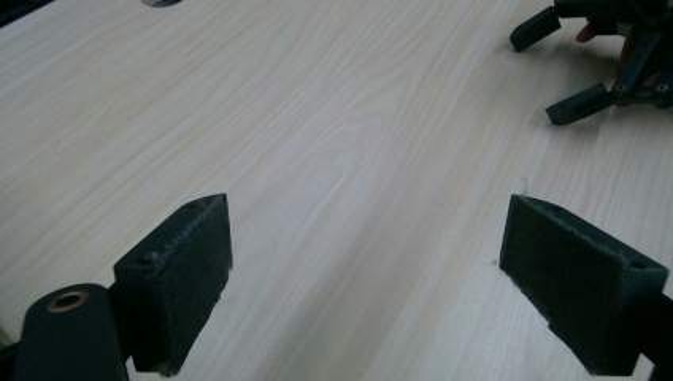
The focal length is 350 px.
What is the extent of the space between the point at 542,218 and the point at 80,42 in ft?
1.36

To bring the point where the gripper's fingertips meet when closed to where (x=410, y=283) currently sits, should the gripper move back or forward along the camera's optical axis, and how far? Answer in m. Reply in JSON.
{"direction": "forward", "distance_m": 0.103}

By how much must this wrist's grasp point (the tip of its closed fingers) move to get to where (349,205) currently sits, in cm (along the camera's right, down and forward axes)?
(0.0, 0.3, 13.0)

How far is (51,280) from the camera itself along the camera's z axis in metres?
0.21

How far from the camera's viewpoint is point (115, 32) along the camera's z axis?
339mm

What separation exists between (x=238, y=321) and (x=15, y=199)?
0.614 feet

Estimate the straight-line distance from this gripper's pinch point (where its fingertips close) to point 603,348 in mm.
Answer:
68

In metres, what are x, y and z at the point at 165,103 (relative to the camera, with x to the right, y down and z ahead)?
(-0.145, -0.074, 0.290)

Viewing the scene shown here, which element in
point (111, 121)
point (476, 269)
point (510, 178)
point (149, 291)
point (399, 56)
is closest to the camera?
point (149, 291)

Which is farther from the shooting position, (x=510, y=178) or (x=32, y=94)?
(x=32, y=94)

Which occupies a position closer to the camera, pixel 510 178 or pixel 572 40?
pixel 510 178

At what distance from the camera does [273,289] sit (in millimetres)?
213

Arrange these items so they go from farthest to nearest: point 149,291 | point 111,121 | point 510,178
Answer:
point 111,121
point 510,178
point 149,291

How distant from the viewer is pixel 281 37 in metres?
0.34

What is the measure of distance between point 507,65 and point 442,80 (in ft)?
0.23

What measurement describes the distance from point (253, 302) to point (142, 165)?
13.8cm

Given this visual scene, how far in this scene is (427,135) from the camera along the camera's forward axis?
27.8cm

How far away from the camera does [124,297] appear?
2.46 inches

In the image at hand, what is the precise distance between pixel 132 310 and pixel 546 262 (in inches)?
3.46

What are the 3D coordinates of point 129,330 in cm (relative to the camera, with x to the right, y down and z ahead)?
(-3.8, 2.6, 6.3)

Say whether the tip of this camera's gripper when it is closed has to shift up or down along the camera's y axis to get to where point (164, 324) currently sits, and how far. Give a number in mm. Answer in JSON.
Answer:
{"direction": "down", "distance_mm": 18}

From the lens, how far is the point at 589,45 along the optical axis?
342mm

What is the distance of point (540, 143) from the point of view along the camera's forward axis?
276mm

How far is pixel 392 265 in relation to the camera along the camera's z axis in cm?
22.2

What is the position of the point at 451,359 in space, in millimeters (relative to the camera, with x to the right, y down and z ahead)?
(66, 96, 195)

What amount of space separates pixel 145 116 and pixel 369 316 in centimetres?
23.6

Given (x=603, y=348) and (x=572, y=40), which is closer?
(x=603, y=348)
